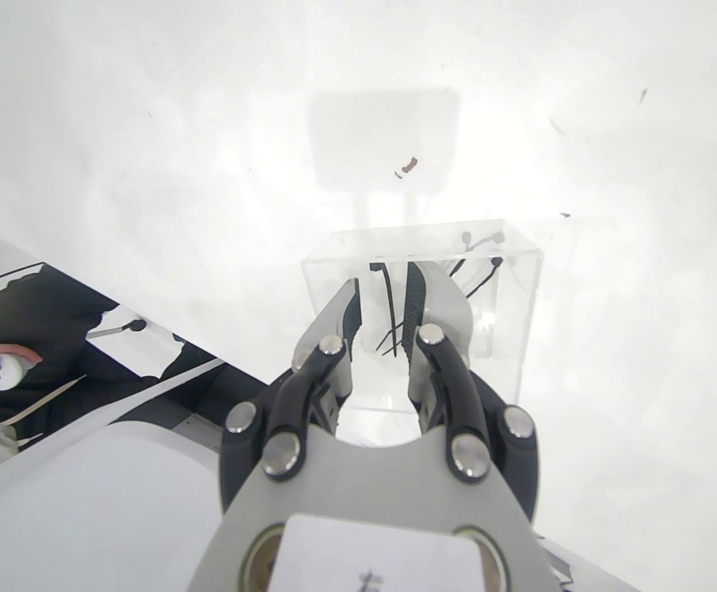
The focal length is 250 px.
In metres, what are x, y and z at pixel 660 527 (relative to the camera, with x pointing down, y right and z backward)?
(0.214, 0.240, -0.209)

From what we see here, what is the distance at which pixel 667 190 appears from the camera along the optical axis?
4.21 inches

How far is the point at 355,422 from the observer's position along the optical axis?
218mm

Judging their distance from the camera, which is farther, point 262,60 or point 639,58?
point 262,60

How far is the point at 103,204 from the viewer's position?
0.164 metres

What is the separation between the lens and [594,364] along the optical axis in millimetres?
151

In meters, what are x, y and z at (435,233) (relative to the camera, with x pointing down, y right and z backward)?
(-0.023, 0.029, -0.131)

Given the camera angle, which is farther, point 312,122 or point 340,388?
point 312,122

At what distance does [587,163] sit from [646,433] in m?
0.187

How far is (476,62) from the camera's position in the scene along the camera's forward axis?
100mm

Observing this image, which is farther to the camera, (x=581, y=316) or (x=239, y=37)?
(x=581, y=316)

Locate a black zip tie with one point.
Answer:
(389, 305)

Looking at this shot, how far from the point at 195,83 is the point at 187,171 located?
0.045 metres

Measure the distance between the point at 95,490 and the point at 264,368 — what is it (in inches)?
5.94

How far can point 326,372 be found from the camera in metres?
0.078

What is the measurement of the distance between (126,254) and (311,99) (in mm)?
177

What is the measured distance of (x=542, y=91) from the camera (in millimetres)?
100

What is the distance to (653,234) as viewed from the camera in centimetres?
11.5
